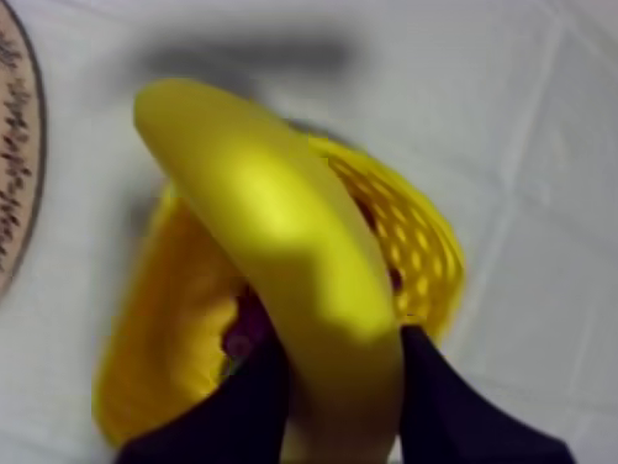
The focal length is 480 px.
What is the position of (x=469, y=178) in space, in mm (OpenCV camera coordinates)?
(131, -45, 378)

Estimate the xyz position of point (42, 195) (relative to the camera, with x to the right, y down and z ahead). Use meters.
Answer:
(-0.192, -0.026, 0.305)

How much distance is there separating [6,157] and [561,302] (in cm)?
49.6

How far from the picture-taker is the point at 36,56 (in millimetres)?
291

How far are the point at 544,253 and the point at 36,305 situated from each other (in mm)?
434

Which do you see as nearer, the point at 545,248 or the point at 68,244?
the point at 68,244

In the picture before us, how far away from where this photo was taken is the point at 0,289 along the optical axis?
29.4cm

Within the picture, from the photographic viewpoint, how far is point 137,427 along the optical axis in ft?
0.855

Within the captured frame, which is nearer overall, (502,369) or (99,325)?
(99,325)

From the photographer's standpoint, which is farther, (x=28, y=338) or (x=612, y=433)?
(x=612, y=433)

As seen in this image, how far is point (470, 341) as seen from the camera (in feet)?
1.314

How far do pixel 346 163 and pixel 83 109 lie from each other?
19.5cm

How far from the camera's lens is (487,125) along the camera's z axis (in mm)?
376

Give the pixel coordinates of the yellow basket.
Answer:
(160, 333)

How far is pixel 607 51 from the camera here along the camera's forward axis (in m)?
0.397

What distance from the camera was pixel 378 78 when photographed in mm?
350

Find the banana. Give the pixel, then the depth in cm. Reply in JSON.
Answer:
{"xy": [291, 261], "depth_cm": 9.8}

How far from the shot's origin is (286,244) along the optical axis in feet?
0.320
